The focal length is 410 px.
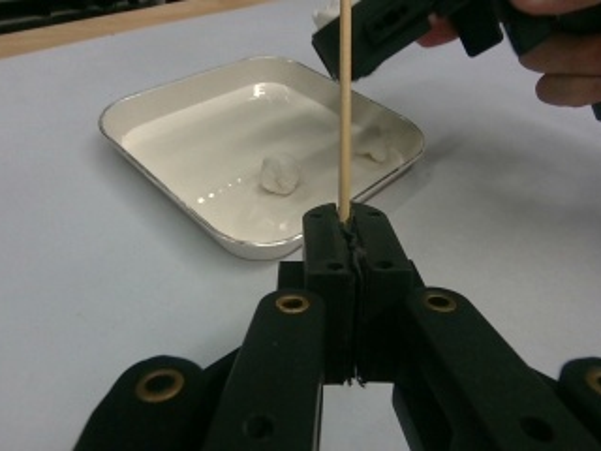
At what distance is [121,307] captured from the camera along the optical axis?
171 mm

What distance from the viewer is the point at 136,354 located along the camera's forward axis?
0.515 ft

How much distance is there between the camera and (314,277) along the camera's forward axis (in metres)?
0.074

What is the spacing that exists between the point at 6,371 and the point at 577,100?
0.263m

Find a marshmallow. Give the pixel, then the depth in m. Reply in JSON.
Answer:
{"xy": [280, 173], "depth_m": 0.230}

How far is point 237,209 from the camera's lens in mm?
214

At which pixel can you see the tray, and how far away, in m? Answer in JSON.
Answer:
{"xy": [188, 98], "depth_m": 0.274}

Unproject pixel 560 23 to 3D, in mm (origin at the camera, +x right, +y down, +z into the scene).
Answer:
(114, -88, 176)

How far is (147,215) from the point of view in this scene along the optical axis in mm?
209

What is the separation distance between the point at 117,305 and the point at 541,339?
184 mm

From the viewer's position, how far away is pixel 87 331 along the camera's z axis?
16.2cm

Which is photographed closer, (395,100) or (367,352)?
(367,352)

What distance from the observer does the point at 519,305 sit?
0.189 m

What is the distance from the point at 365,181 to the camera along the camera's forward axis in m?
0.239

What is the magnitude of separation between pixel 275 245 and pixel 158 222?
0.219 ft

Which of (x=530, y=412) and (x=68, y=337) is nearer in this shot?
(x=530, y=412)

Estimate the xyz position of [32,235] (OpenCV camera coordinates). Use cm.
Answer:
(-12.7, 0.5, 19.4)

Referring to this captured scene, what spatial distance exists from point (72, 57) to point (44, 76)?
0.033m

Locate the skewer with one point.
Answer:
(346, 113)

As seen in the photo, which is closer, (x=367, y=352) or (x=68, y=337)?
(x=367, y=352)
